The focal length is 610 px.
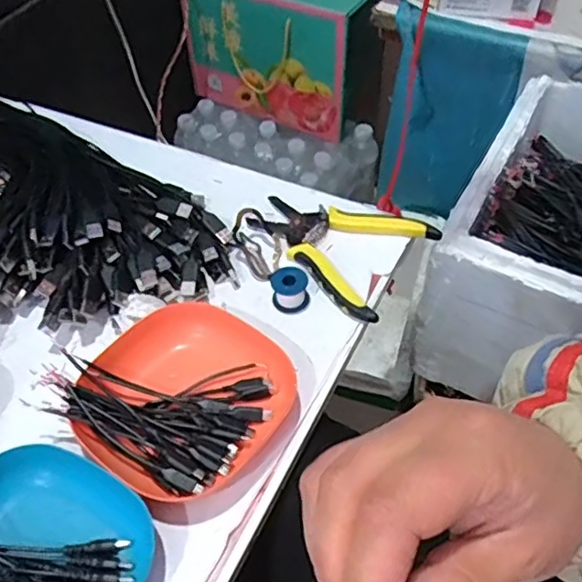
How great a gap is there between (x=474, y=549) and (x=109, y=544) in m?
0.255

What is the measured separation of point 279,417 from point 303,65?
2.417 ft

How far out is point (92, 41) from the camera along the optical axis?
88.5cm

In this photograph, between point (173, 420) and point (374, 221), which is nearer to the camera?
point (173, 420)

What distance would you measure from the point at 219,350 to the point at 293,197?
0.192 metres

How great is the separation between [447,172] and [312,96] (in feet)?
0.932

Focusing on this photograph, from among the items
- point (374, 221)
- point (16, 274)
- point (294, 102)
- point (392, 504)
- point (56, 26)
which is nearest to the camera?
point (392, 504)

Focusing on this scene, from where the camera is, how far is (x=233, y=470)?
0.409 meters

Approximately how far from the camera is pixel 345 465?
0.663 ft

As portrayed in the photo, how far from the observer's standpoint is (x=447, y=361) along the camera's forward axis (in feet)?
2.224

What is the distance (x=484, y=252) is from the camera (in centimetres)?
55.4

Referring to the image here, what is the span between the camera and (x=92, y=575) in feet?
1.187

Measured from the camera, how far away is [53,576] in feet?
1.180

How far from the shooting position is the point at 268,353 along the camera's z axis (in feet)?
1.467

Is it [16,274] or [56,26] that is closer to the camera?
[16,274]

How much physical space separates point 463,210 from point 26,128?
0.434 metres

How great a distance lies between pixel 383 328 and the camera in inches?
41.80

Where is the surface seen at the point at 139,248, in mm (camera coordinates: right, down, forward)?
(-123, -35, 494)

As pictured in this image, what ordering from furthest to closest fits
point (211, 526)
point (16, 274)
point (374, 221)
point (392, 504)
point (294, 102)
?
point (294, 102) → point (374, 221) → point (16, 274) → point (211, 526) → point (392, 504)

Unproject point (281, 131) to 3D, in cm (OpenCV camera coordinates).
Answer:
(-1.8, -29.6, 112.7)

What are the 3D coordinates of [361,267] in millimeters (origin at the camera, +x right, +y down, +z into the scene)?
(61, -20, 527)

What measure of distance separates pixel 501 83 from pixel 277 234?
0.410m

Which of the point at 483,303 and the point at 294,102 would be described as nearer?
the point at 483,303
